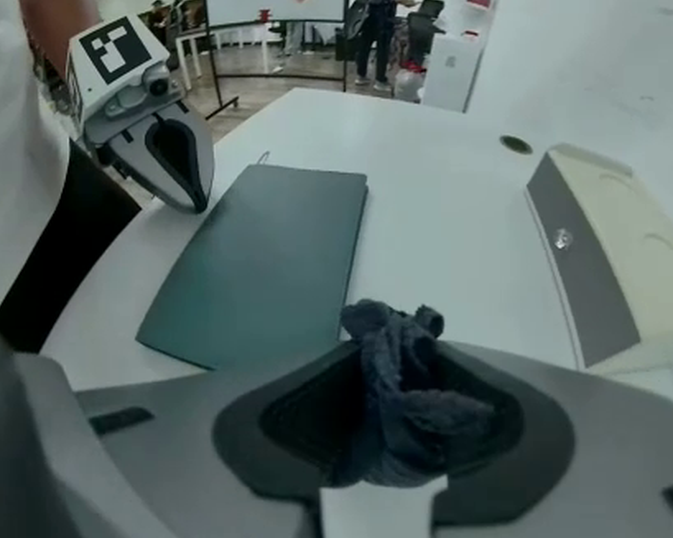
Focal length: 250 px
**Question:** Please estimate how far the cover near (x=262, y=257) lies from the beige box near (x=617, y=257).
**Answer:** 0.282 metres

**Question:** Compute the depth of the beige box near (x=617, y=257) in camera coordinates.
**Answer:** 0.112 metres

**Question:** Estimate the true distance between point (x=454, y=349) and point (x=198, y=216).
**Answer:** 0.261 metres

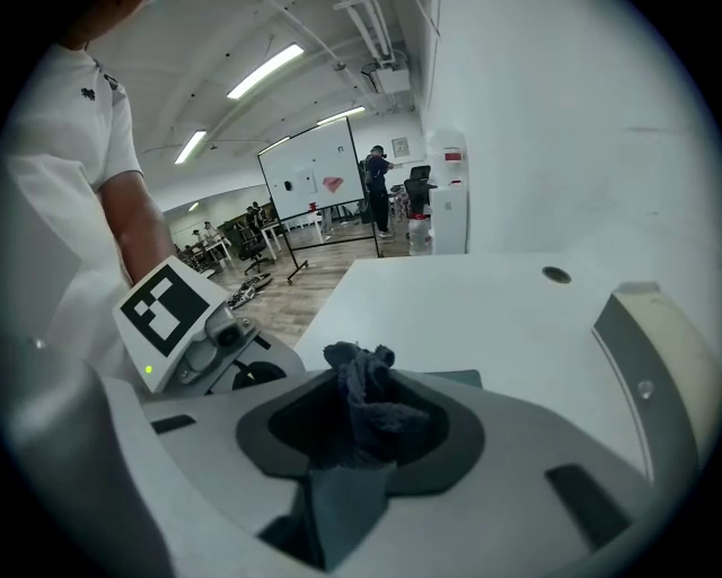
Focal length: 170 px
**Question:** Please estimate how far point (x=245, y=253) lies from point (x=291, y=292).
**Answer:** 1.601 metres

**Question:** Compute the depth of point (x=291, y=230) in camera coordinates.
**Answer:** 4.664 metres

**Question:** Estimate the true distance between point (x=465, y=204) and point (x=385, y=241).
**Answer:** 1.726 metres

